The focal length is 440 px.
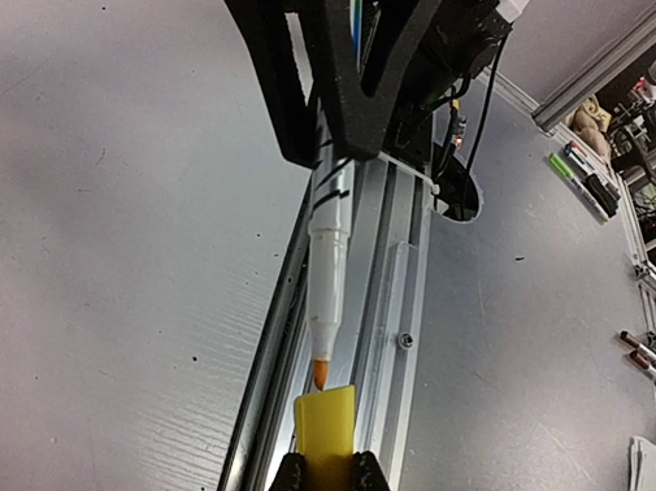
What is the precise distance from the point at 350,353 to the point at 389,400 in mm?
41

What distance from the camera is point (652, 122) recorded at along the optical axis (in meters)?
2.986

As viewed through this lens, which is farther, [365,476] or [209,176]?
[209,176]

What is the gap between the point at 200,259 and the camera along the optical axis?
27.9 centimetres

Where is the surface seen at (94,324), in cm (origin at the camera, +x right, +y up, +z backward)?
(-13.4, -4.5, -22.7)

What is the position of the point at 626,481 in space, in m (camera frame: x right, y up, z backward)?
(0.330, -0.262, -0.364)

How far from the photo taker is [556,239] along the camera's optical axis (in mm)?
487

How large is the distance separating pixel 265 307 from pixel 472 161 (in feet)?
0.902

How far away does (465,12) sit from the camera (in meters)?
0.331

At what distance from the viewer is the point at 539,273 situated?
1.431ft

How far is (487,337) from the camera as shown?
1.164 feet

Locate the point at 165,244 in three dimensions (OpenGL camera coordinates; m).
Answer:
(-0.104, 0.000, -0.271)

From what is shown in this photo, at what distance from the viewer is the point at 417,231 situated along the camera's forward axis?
36.7cm

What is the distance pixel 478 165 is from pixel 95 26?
41.7cm

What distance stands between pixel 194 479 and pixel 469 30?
15.42 inches

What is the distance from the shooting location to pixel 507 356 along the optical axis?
0.355m

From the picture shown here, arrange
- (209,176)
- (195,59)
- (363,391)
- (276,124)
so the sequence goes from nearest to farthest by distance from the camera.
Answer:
(276,124) < (363,391) < (209,176) < (195,59)

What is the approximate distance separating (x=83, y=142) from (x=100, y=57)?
93mm

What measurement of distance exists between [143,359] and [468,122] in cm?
44.5

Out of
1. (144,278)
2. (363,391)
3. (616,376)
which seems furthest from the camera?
(616,376)

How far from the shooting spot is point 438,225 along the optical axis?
1.272ft

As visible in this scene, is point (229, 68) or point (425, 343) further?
point (229, 68)

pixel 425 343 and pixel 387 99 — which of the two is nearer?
pixel 387 99
